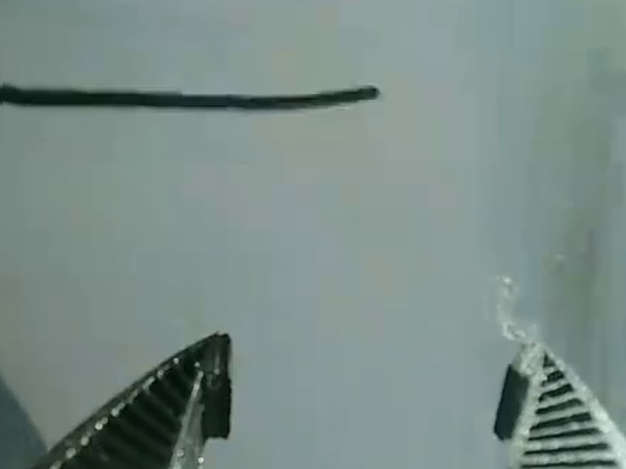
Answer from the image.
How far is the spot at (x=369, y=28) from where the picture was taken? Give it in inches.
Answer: Its depth is about 7.9 inches.
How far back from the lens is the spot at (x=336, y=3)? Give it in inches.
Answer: The spot at (x=336, y=3) sits about 7.7 inches away.
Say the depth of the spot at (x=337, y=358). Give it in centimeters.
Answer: The spot at (x=337, y=358) sits about 27.5 centimeters away.
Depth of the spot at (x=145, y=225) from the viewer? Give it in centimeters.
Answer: Somewhere near 22.3 centimeters.
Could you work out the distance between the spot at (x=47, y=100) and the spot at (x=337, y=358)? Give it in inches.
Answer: Around 6.2 inches, point to point.
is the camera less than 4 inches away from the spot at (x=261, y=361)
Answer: Nope.
